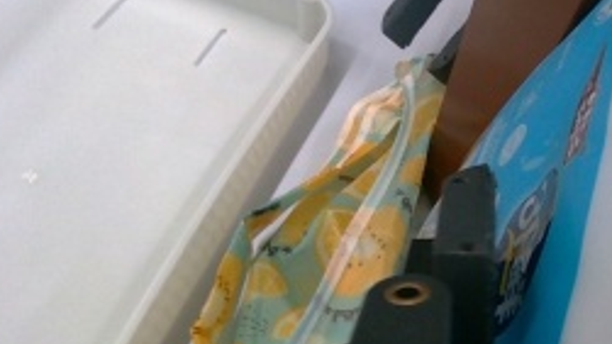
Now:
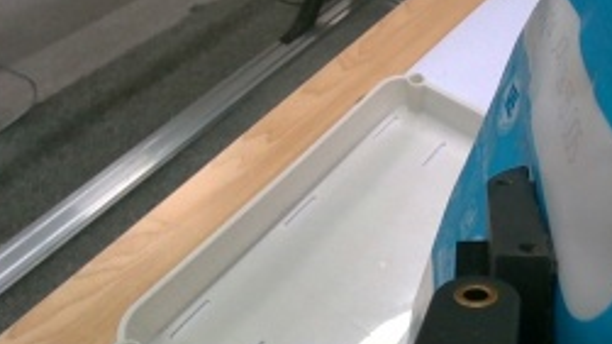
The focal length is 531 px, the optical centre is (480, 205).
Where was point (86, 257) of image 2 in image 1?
out of view
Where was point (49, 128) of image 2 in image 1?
out of view
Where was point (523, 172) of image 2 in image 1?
on the gripper
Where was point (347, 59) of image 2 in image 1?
out of view
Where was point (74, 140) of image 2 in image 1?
out of view
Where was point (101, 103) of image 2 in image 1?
out of view
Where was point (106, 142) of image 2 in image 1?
out of view
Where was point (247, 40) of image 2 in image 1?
out of view
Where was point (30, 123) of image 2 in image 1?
out of view
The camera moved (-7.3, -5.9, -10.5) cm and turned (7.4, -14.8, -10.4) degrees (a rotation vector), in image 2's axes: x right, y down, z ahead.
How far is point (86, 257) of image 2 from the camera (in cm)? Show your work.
In image 1: out of view, so can't triangulate
Estimated depth: about 112.8 cm
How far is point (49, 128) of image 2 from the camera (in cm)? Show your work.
In image 1: out of view, so can't triangulate
Estimated depth: about 130.4 cm
